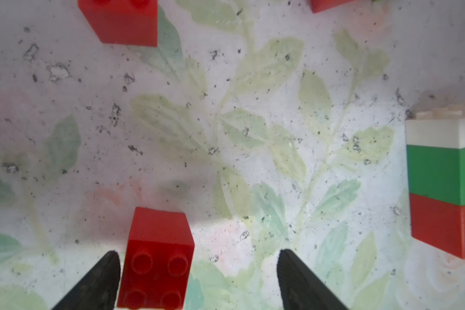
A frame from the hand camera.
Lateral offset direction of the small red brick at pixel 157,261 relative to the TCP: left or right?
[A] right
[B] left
[B]

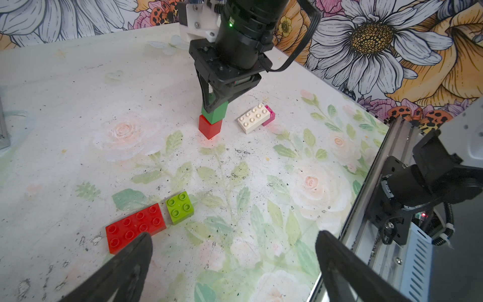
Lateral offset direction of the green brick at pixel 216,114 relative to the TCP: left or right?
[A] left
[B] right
[A]

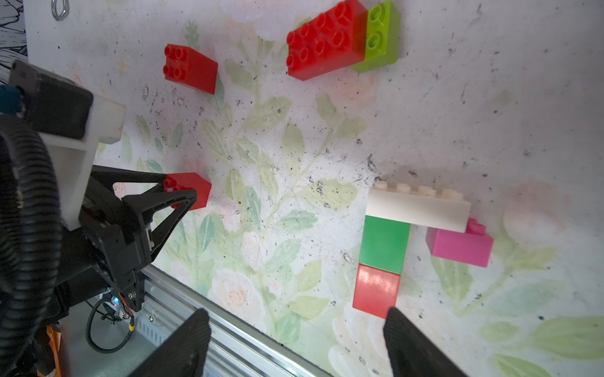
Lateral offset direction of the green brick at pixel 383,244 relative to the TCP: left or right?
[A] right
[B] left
[A]

